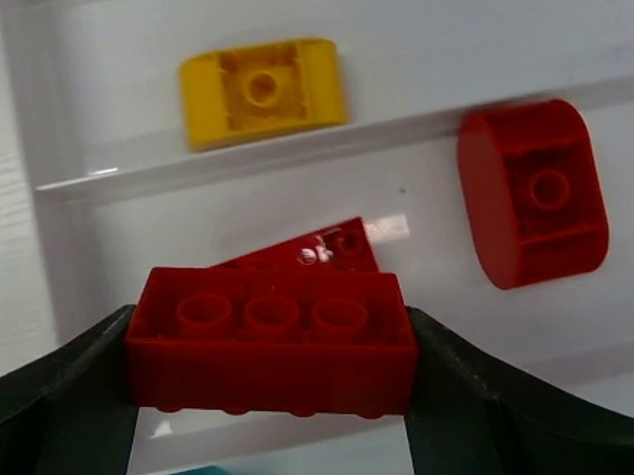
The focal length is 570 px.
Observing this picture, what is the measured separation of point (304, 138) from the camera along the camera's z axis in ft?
0.669

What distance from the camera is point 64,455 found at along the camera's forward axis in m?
0.088

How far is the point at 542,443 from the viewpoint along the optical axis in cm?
6.6

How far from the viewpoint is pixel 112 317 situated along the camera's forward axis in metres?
0.131

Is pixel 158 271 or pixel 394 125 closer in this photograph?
pixel 158 271

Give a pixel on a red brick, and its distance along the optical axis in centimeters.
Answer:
(271,335), 12.4 centimeters

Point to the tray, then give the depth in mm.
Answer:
(461,10), 234 mm

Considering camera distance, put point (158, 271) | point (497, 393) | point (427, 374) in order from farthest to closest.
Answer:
point (158, 271), point (427, 374), point (497, 393)

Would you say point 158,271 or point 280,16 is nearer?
point 158,271

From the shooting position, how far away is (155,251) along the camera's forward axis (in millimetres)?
219

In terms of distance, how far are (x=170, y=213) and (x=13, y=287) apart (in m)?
0.069

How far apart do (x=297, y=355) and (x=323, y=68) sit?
12.2cm

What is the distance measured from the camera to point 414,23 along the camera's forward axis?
232 millimetres

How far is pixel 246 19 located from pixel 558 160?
0.417 ft

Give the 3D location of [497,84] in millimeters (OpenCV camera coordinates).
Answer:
(72, -61, 234)

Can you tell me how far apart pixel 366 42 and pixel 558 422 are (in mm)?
184

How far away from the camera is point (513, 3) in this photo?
0.236m

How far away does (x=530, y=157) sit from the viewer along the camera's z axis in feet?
0.637

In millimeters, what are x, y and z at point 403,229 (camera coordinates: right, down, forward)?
(34, -3, 228)
